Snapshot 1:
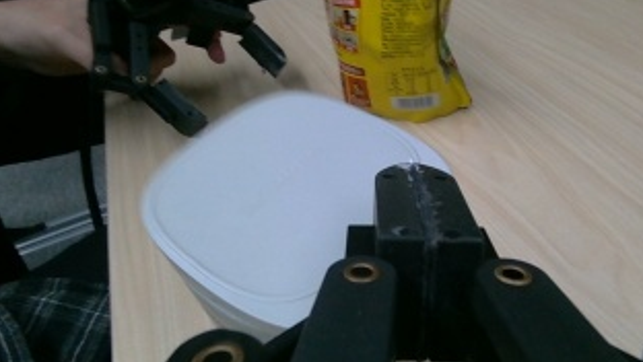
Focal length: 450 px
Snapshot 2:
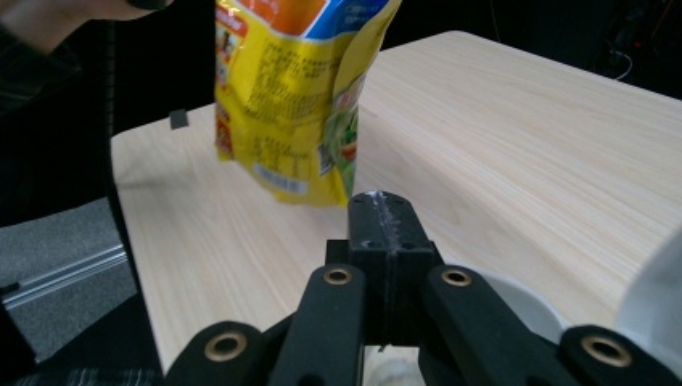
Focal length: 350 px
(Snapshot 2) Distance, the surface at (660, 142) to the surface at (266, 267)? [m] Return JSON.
{"value_m": 0.413}
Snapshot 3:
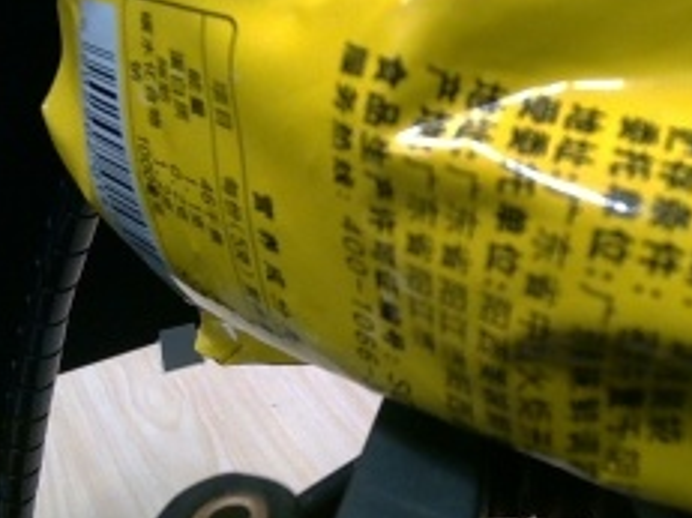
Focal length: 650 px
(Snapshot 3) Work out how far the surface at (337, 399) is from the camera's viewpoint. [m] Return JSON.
{"value_m": 0.335}
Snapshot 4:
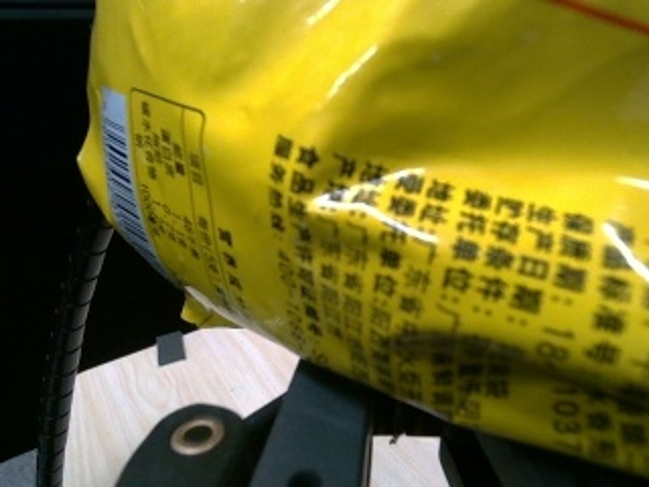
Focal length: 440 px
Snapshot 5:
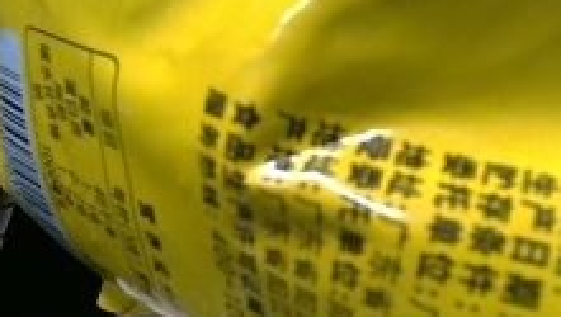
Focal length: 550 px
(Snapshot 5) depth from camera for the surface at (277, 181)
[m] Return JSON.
{"value_m": 0.056}
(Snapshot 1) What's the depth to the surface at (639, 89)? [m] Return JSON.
{"value_m": 0.303}
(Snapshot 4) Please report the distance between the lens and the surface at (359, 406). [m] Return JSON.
{"value_m": 0.066}
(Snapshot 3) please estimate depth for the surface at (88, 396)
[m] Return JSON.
{"value_m": 0.372}
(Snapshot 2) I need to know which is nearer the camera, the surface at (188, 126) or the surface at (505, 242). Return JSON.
{"value": "surface at (505, 242)"}
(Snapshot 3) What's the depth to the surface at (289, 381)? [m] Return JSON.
{"value_m": 0.356}
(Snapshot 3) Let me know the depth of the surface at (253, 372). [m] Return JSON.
{"value_m": 0.370}
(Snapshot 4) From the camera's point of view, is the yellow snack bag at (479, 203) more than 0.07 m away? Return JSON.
{"value": false}
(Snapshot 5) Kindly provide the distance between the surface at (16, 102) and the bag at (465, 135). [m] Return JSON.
{"value_m": 0.058}
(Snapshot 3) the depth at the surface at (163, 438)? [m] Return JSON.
{"value_m": 0.327}
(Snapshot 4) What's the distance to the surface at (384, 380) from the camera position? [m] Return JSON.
{"value_m": 0.062}
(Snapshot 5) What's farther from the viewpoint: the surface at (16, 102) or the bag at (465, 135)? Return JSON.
{"value": "surface at (16, 102)"}
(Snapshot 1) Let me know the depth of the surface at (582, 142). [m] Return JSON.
{"value_m": 0.278}
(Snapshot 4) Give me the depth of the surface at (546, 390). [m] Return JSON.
{"value_m": 0.052}
